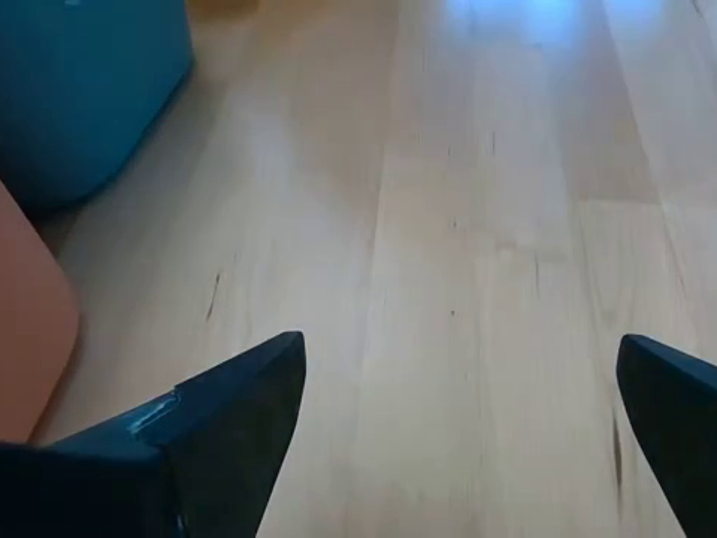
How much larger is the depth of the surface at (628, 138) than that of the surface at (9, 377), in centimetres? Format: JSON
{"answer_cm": 9.2}
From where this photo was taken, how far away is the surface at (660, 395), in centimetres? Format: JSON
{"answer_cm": 8.4}
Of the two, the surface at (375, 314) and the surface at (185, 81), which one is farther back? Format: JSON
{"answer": "surface at (185, 81)"}
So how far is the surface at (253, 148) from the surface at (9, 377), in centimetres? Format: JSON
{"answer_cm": 14.5}
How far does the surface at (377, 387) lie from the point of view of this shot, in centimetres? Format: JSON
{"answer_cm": 18.7}
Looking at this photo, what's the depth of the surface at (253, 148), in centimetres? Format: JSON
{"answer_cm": 25.4}
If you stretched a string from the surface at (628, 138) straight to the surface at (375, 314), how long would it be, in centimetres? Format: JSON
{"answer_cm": 17.3}
